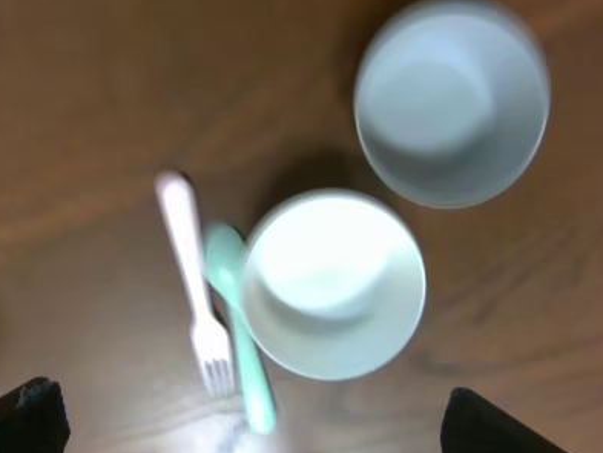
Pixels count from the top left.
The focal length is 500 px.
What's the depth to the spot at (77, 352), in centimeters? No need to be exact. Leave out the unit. 35
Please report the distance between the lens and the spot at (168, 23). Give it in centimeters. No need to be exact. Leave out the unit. 34
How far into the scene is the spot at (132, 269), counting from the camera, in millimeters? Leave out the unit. 354
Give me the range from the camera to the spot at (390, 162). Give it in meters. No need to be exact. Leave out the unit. 0.37
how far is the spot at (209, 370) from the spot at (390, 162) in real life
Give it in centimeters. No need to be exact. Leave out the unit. 20
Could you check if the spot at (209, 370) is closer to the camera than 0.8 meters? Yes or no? yes
